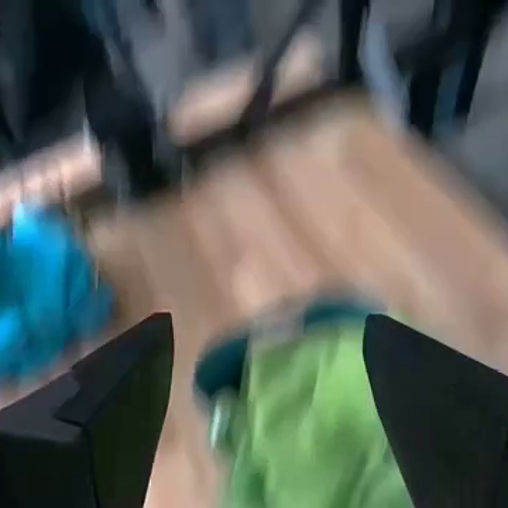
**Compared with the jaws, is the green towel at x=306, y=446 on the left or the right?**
Right

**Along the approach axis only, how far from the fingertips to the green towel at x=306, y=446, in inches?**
8 in

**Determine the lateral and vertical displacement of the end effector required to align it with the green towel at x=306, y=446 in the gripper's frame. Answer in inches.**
Right 2 in / down 9 in

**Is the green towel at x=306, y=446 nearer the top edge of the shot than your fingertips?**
No

